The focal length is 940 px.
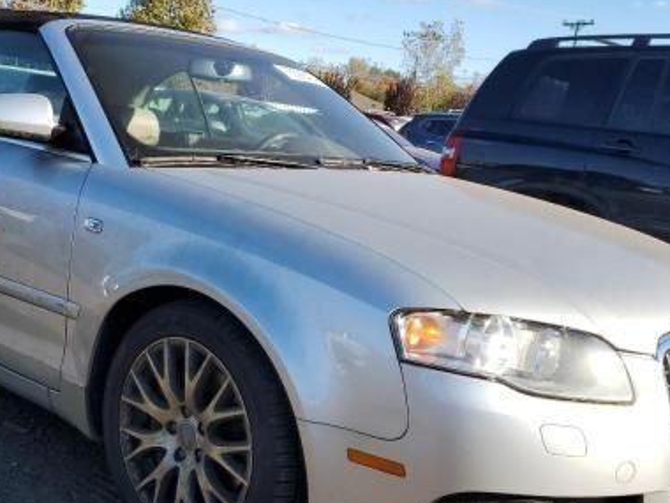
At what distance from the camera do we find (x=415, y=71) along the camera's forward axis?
70438 millimetres

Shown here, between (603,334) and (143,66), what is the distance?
6.50 feet

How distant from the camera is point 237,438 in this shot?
2.65m

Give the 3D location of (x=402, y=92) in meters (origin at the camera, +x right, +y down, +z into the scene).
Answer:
(4.12, -9.75, 59.13)

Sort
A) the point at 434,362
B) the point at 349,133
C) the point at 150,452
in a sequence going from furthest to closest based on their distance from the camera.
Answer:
the point at 349,133
the point at 150,452
the point at 434,362

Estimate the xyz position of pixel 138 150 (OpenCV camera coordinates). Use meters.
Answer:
(-0.66, -0.34, 3.13)

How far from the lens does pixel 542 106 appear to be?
6277 mm

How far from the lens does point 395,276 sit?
95.6 inches

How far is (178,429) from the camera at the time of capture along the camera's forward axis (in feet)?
9.18

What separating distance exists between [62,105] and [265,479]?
1.58 m

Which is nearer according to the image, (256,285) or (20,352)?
(256,285)

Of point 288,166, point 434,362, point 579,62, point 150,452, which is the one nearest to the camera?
point 434,362

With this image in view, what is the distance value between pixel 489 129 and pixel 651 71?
1035 mm

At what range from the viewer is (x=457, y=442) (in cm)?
230

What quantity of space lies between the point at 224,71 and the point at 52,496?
1805 mm

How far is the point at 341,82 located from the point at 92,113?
5507cm

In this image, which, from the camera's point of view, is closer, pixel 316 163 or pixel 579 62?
pixel 316 163

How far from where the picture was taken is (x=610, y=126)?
6011 mm

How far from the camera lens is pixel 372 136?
4.21 m

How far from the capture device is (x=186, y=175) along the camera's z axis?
2998mm

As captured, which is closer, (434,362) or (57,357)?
(434,362)

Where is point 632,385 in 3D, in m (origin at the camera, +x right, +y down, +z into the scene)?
(0.75, 0.34, 2.44)

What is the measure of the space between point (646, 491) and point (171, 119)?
1995 mm
